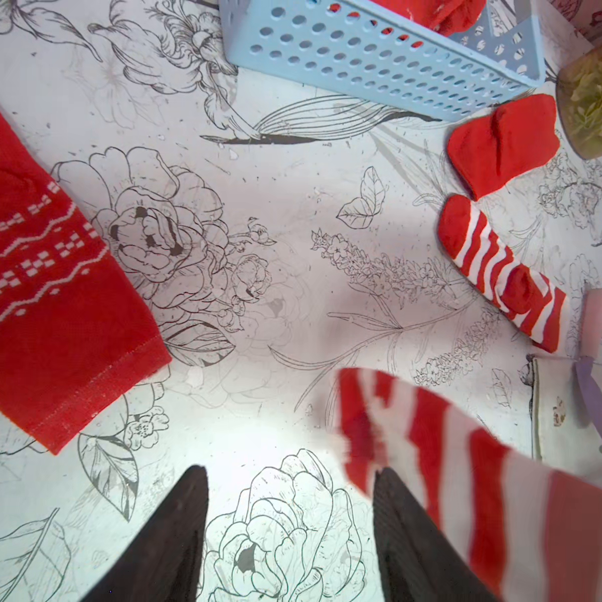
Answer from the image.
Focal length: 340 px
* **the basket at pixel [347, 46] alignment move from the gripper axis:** 0.04 metres to the right and 0.12 metres up
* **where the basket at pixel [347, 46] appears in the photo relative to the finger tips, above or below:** above
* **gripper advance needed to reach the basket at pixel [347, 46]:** 0.21 metres
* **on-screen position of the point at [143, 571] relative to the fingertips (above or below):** below
